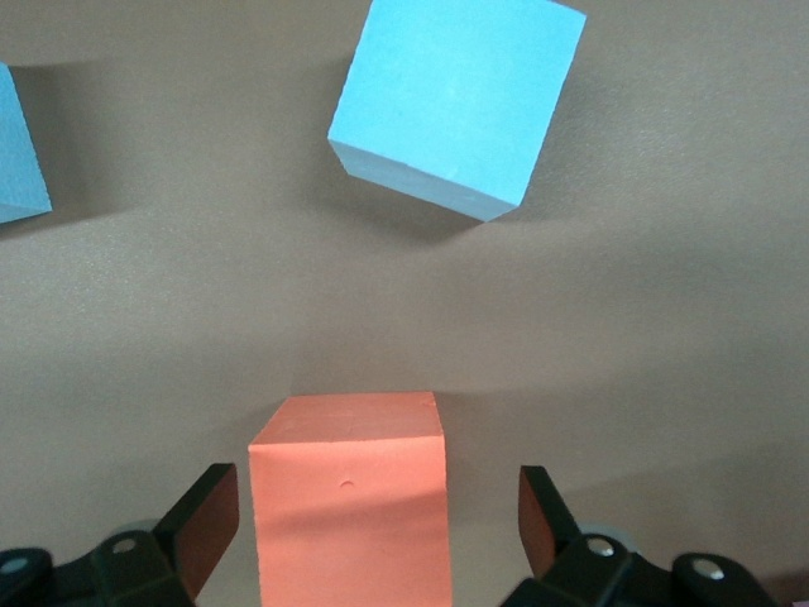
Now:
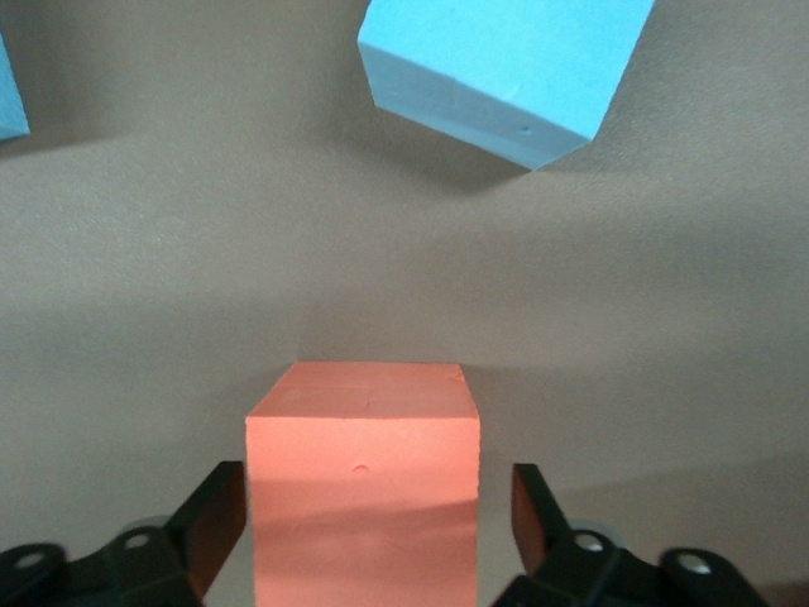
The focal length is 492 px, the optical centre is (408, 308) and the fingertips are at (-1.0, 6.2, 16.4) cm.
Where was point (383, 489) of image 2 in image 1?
[366, 501]
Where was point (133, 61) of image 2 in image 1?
[140, 146]
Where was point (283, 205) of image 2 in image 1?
[273, 261]
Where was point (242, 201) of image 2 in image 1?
[237, 259]
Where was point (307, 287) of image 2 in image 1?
[297, 331]
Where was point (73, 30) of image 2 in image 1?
[90, 124]
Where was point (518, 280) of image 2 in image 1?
[479, 315]
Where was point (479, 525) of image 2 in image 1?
[451, 530]
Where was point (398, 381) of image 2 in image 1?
[378, 409]
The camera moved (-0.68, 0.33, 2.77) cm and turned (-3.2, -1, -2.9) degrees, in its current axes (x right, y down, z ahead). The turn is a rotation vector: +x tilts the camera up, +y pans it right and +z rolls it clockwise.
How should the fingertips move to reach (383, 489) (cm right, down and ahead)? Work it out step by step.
Same point in image 1: (366, 501)
Lens distortion: small
Without the rotation = (366, 501) rotated by (3.2, 1, 2.9) degrees = (367, 468)
Disparity in y = 468 − 489 = -21 px
Pixels from centre = 468 − 308 = 160 px
Depth = (focal length × move down − pixels from centre × move ahead) ÷ disparity = (492 × 0.33 − 160 × 2.77) ÷ (-21) = (162.36 − 443.2) ÷ (-21) = -280.84 ÷ (-21) = 13.4 cm
Right of the camera = (x − centre x) × depth ÷ focal length = (383 − 408) × 13.4 ÷ 492 = -0.7 cm
Down from the camera = (y − centre y) × depth ÷ focal length = (489 − 308) × 13.4 ÷ 492 = 4.9 cm
From the fingertips = (right, down, depth) − fingertips = (-0.7, 4.9, 13.4) − (-1.0, 6.2, 16.4) = (0.3, -1.3, -3.0) cm
Between the fingers? maybe
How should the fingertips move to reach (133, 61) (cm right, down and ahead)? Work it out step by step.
Same point in image 1: (140, 146)
Lens distortion: small
Without the rotation = (140, 146) rotated by (3.2, 1, 2.9) degrees = (155, 103)
Disparity in y = 103 − 61 = 42 px
Pixels from centre = 103 − 308 = -205 px
Depth = (focal length × move down − pixels from centre × move ahead) ÷ disparity = (492 × 0.33 − (-205) × 2.77) ÷ 42 = (162.36 − (-567.85)) ÷ 42 = 730.21 ÷ 42 = 17.4 cm
Right of the camera ≈ -9.9 cm
Down from the camera ≈ -8.9 cm
From the fingertips = (right, down, depth) − fingertips = (-9.9, -8.9, 17.4) − (-1.0, 6.2, 16.4) = (-8.9, -15.1, 1.0) cm
Between the fingers? no
